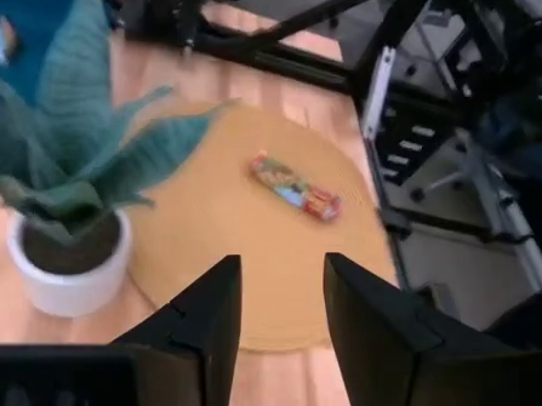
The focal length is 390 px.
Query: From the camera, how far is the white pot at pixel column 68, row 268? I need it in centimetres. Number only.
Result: 30.4
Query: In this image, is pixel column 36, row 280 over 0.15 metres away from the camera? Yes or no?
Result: Yes.
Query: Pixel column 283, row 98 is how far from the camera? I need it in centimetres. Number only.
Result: 66.3
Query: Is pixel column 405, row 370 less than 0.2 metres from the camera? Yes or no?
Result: Yes.
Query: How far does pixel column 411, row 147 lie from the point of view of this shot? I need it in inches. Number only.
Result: 32.8
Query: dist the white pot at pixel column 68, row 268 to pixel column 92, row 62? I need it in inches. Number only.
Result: 6.3
